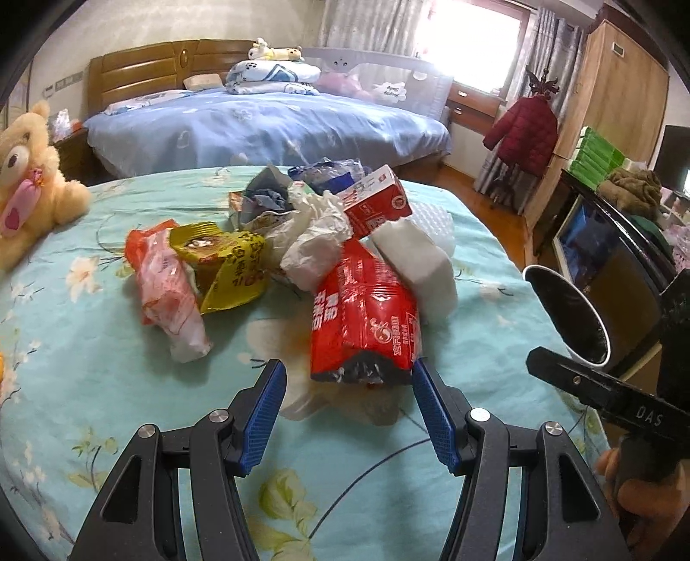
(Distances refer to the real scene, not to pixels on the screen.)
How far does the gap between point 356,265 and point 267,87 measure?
1763 millimetres

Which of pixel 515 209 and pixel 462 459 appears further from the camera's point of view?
pixel 515 209

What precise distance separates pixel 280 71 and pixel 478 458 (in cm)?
190.9

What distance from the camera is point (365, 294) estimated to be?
0.14m

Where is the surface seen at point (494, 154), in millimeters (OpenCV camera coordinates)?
(1194, -1166, 1747)

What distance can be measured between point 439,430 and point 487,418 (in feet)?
0.06

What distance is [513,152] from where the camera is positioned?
1.56 meters

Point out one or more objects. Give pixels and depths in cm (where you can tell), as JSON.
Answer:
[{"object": "dark cabinet", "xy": [612, 241]}, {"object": "red wrapper", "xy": [367, 319], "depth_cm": 12.7}, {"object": "orange-white bag", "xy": [166, 289]}, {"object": "red carton", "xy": [377, 202]}, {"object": "bin", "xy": [569, 314]}, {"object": "yellow packet", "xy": [224, 263], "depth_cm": 14.3}]

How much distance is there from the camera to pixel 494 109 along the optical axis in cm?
171.3

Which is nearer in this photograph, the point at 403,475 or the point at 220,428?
the point at 220,428

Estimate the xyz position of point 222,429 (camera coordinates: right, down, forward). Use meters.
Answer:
(-0.038, 0.040, 0.068)

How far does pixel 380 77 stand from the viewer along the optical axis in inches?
59.27

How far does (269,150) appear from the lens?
0.52 m

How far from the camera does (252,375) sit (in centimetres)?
14.5

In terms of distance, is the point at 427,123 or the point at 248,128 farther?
the point at 427,123

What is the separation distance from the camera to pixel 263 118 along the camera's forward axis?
514 mm

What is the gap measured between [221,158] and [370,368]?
50.7 centimetres

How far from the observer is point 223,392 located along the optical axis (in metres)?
0.13
